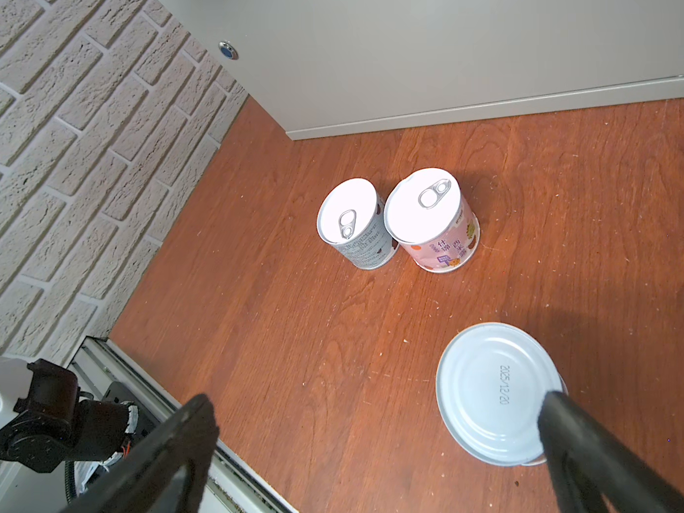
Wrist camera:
Is there a white-ended can in this image?
yep
